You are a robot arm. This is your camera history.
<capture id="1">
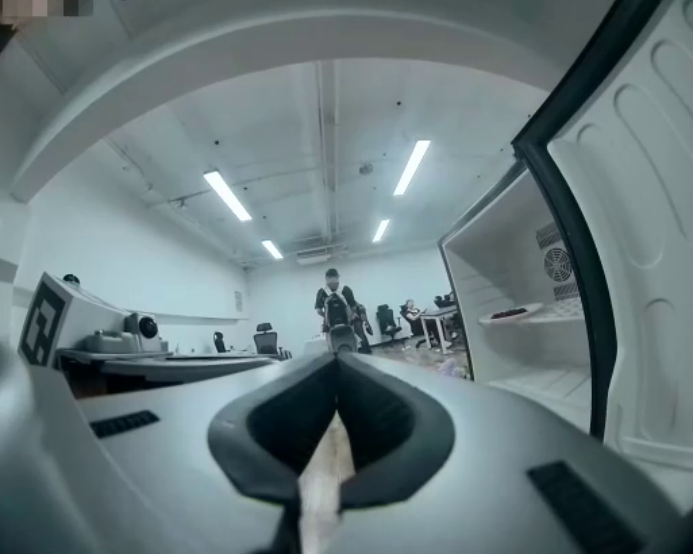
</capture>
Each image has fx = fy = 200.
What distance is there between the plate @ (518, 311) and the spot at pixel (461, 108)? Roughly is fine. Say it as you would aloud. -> Three hundred sixty-three centimetres
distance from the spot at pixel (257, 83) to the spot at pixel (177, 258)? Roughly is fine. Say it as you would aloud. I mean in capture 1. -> Three hundred sixteen centimetres
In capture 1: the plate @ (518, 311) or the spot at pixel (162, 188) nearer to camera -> The plate @ (518, 311)
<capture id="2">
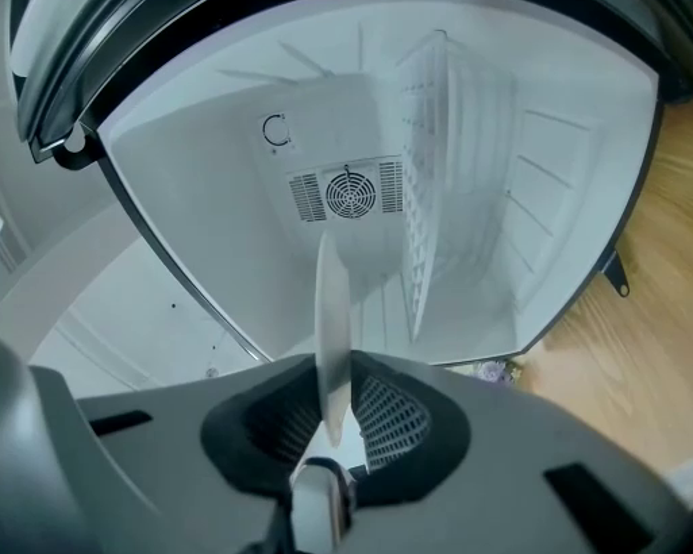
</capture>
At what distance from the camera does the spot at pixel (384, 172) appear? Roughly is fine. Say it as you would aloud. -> Twenty-eight centimetres
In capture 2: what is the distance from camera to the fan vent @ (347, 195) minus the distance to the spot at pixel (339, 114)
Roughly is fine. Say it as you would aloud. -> Eight centimetres
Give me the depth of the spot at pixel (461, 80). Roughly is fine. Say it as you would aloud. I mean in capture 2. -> Eighteen centimetres
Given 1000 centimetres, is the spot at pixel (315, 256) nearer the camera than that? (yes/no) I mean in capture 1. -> Yes
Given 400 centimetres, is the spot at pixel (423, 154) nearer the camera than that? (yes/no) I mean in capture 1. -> Yes
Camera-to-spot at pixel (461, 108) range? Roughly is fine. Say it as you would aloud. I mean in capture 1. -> Two hundred thirty-five centimetres
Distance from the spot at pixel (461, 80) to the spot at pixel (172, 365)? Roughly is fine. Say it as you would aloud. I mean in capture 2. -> Three hundred thirty-five centimetres
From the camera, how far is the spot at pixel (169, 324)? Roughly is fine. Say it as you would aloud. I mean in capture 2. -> Two hundred thirteen centimetres
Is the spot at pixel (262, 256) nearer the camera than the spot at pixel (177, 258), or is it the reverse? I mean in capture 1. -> The spot at pixel (177, 258)
